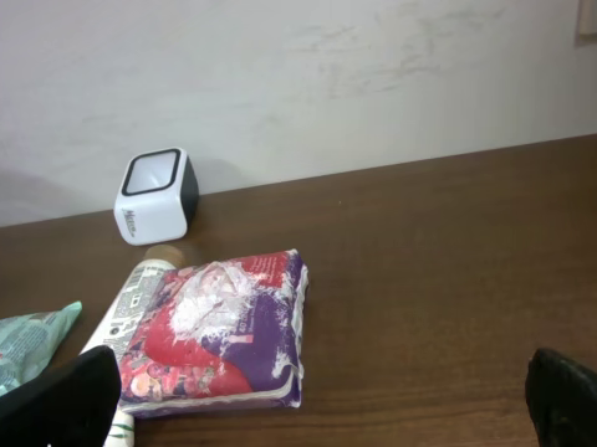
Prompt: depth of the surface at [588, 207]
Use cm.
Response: 41 cm.

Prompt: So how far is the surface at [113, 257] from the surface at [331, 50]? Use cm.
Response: 40 cm.

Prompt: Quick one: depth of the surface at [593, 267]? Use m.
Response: 0.34 m.

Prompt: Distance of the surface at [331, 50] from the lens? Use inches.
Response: 21 in.

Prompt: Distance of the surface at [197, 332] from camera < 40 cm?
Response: Yep.

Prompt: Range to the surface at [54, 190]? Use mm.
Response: 674 mm.

